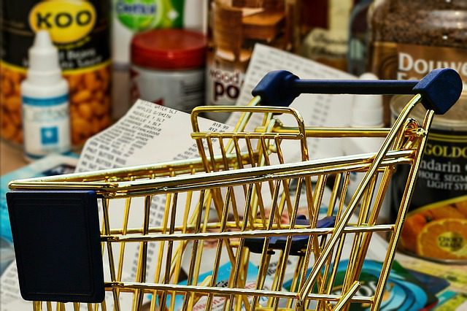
Along its longest axis, how long is the red jar lid near 168,49? Use a full sentence.
A ruler laid along the red jar lid near 168,49 would read about 0.05 metres.
How wide is the plastic supplement bottle near 44,102, for grasping purposes? Use a full sentence.
The plastic supplement bottle near 44,102 has a width of 0.03 metres.
What distance separates the red jar lid near 168,49 from the blue cart handle grip near 428,87? Use a full sentence.
As the crow flies, the red jar lid near 168,49 to the blue cart handle grip near 428,87 is 0.33 metres.
How wide should I open the fingers to get around the blue plastic card on cart near 58,244? Use a full sentence.
From the image, the width of the blue plastic card on cart near 58,244 is estimated at 0.04 metres.
i need the depth for the blue cart handle grip near 428,87
Use a full sentence.
The estimated depth of the blue cart handle grip near 428,87 from the camera is 0.49 metres.
Would a 0.03 metres slot accommodate the white plastic cap near 367,108 widthwise?
yes
The plastic supplement bottle near 44,102 — how long is it? Use a full sentence.
The physical length of the plastic supplement bottle near 44,102 comes to roughly 0.08 metres.
